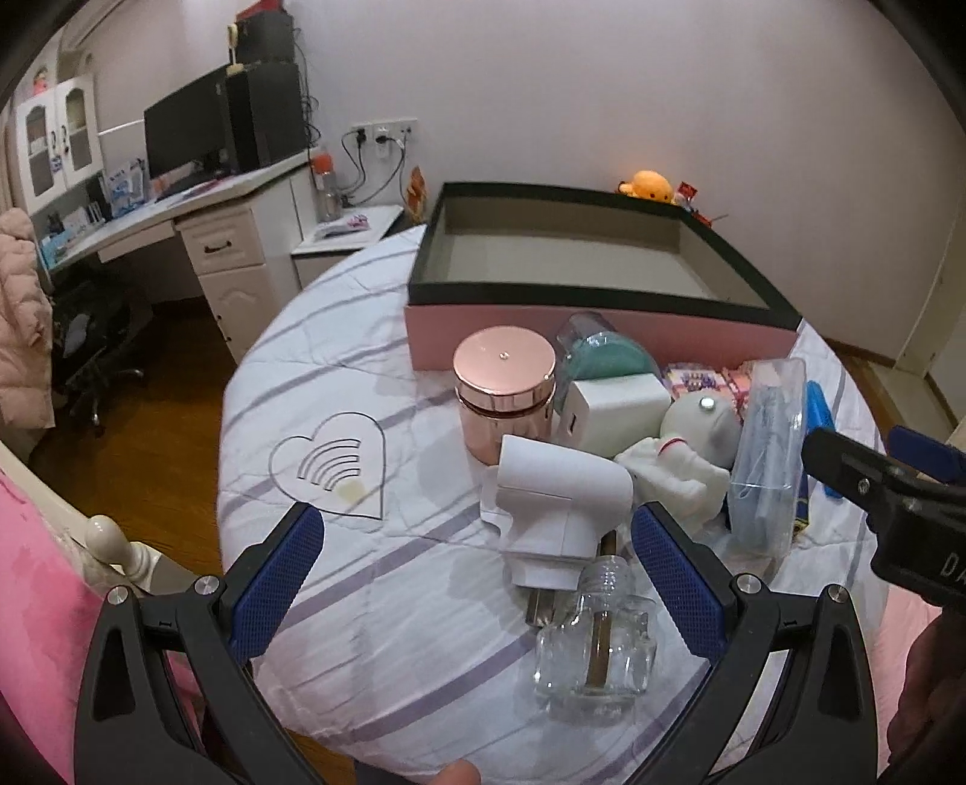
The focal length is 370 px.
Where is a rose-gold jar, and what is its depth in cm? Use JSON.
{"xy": [505, 366], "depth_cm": 15.5}
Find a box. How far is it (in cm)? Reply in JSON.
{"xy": [518, 255], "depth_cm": 33.5}
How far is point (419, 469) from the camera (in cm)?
17.5
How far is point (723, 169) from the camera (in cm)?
101.2
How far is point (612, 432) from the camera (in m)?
0.168
